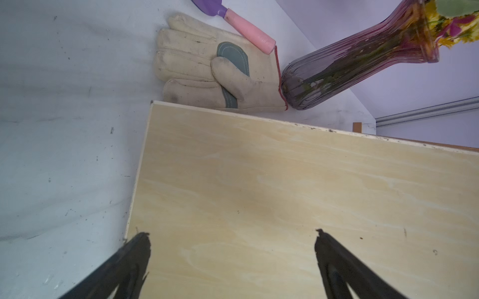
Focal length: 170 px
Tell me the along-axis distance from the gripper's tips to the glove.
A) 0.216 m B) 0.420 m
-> A)
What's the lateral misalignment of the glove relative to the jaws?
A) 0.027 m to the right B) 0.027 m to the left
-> B)
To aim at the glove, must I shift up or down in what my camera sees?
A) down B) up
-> B)
